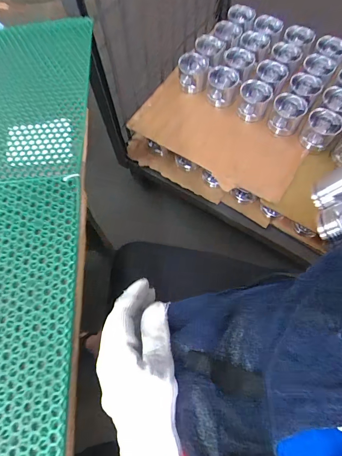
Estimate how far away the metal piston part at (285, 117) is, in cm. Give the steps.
Edge pixels: (296, 95), (276, 135)
Actual span ≈ 13.6 cm
Apparent span = sqrt((296 - 276)^2 + (135 - 95)^2) = 45 px
Focal length ≈ 300 px
Distance from the camera = focal length * actual span / apparent span = 300 * 13.6 / 45 = 90.7 cm
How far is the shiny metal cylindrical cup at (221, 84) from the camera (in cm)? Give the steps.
Edge pixels: (221, 65), (221, 108)
Actual span ≈ 13.7 cm
Apparent span = 108 - 65 = 43 px
Distance from the camera = focal length * actual span / apparent span = 300 * 13.7 / 43 = 95.6 cm
